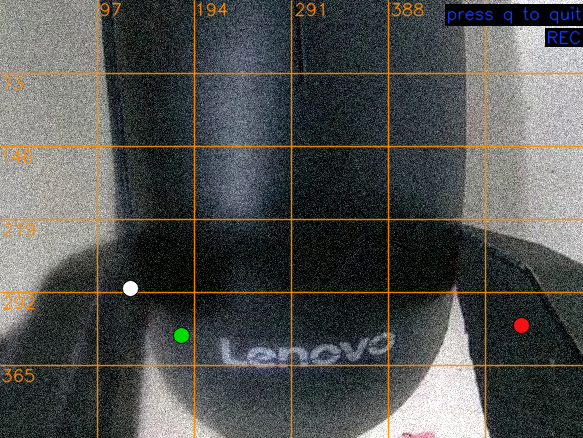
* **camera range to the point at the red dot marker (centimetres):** 7.8
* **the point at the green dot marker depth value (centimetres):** 9.2
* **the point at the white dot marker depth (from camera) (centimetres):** 8.5
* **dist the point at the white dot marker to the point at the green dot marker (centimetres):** 1.2
